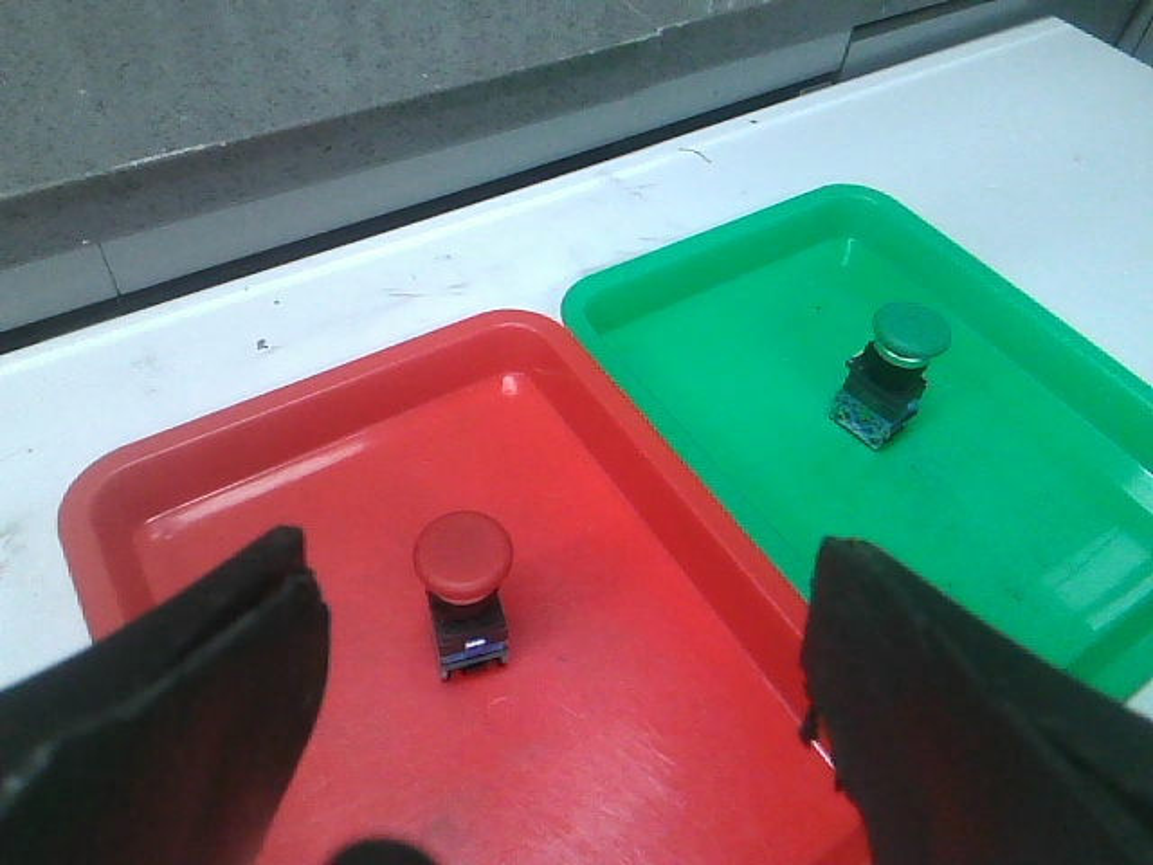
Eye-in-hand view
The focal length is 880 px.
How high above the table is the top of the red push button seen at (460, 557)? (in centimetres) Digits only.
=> 7.7
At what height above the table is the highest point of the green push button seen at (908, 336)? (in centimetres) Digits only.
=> 7.8
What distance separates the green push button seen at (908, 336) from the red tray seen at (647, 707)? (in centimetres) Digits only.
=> 21.5
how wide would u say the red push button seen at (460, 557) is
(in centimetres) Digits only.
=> 3.6
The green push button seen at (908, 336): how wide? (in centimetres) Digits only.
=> 3.6
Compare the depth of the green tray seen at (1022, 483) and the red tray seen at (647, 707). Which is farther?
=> green tray
